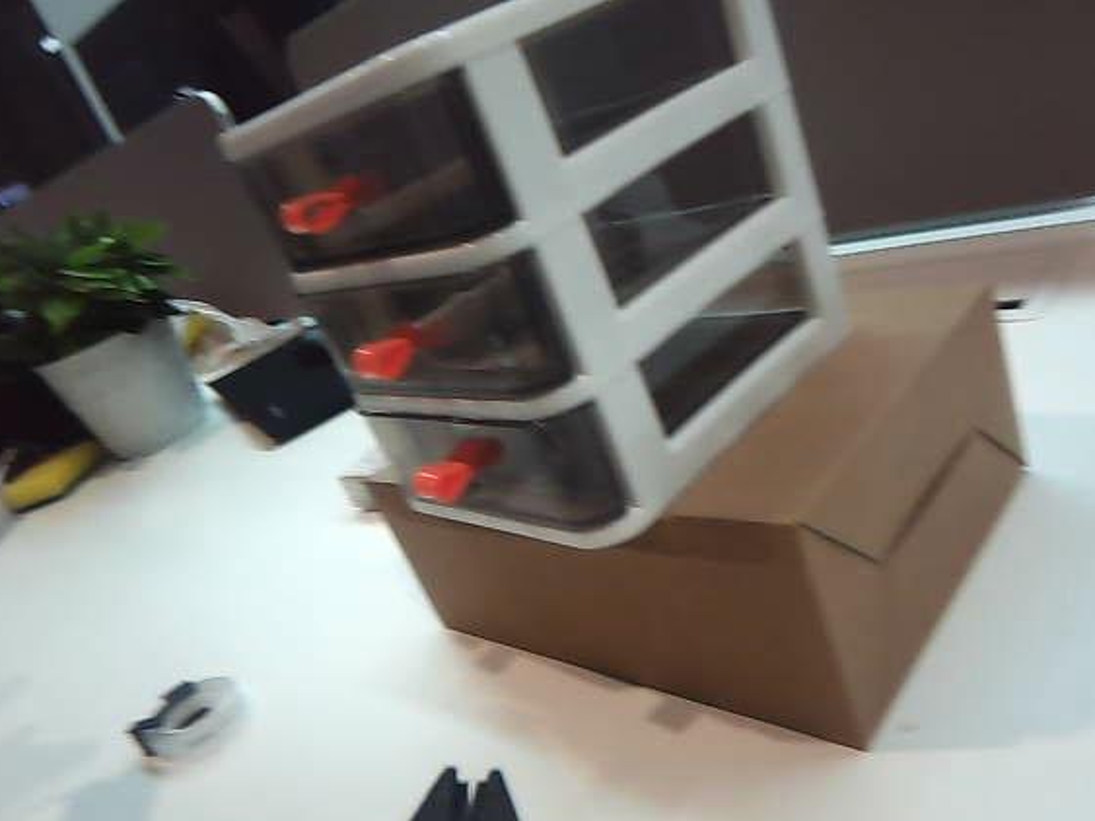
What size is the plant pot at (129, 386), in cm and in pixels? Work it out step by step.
True size ≈ 13.9 cm
Edges: (102, 342), (148, 452)
Size in the image = √((148 − 102)² + (452 − 342)²) = 119 px
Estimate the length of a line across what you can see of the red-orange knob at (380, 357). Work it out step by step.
True size ≈ 2.1 cm
Edges: (351, 357), (411, 357)
Size in the image = 411 − 351 = 60 px
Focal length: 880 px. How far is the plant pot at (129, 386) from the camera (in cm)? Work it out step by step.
Distance from the camera = focal length × true size ÷ size in the image = 880 × 13.9 ÷ 119 = 102.8 cm
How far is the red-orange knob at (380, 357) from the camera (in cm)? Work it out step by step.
Distance from the camera = focal length × true size ÷ size in the image = 880 × 2.1 ÷ 60 = 30.8 cm
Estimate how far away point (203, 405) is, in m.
1.091
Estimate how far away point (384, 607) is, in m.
0.512
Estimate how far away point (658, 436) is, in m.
0.297
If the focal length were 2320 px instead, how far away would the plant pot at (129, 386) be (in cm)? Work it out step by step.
Distance from the camera = focal length × true size ÷ size in the image = 2320 × 13.9 ÷ 119 = 271.0 cm
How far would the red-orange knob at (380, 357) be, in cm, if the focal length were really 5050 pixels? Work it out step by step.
Distance from the camera = focal length × true size ÷ size in the image = 5050 × 2.1 ÷ 60 = 176.8 cm
